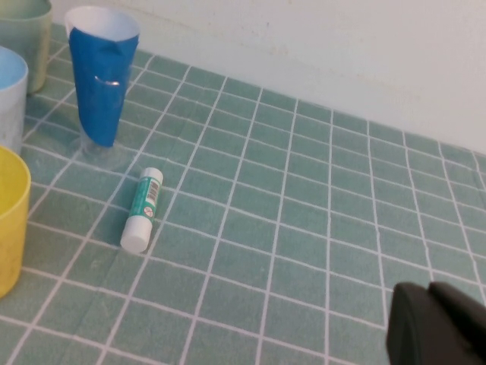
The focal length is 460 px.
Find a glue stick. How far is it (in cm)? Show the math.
Location: (135, 237)
Edge pixels: (132, 207), (155, 213)
Size in pixels = √((155 − 132)² + (213 − 207)²) = 24 px
Physical size ≈ 1.9 cm
Distance from the camera = focal length × physical size / size in pixels = 460 × 1.9 / 24 = 36.4 cm
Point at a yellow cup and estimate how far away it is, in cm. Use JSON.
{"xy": [14, 170], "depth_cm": 28.1}
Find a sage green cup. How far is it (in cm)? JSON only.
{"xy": [20, 20], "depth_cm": 40.9}
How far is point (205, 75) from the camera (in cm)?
60.7
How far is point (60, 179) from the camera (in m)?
0.40
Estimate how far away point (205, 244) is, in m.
0.38
